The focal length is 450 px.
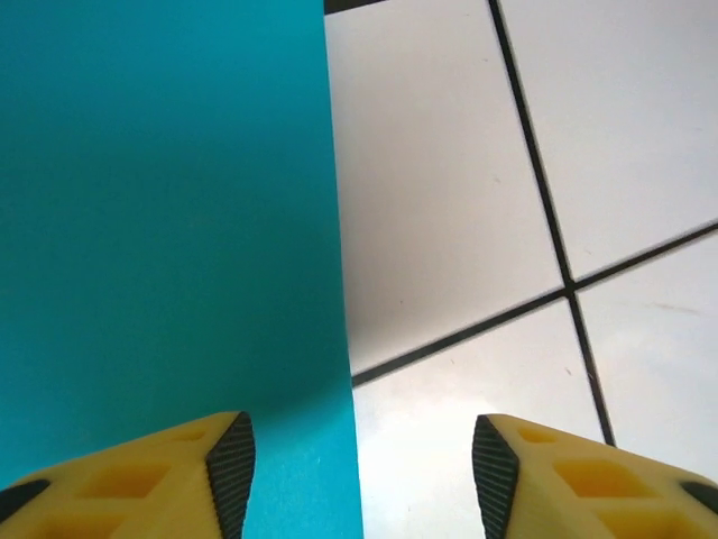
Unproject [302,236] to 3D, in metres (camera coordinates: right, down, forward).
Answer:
(-0.015, -0.010, 0.119)

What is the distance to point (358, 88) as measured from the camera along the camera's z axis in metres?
0.123

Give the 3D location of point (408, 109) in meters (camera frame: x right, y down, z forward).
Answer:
(0.015, -0.046, 0.126)

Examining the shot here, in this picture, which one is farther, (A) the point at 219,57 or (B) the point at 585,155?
(B) the point at 585,155

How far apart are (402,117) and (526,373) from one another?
89mm

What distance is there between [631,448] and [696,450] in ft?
0.096

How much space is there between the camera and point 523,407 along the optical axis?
5.63 inches

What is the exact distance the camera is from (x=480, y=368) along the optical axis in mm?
138

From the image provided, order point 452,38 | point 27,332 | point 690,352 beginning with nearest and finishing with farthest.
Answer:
point 27,332
point 452,38
point 690,352

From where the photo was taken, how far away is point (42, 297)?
4.21 inches

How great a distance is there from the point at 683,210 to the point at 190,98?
161 millimetres

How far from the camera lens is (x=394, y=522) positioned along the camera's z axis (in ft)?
0.445

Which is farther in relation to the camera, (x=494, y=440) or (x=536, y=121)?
(x=536, y=121)

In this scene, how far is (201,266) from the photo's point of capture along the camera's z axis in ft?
0.375

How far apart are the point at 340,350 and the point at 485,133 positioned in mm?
77

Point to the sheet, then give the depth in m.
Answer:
(158, 225), 0.111 m

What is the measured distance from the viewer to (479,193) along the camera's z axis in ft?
0.438

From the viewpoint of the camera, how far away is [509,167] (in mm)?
135
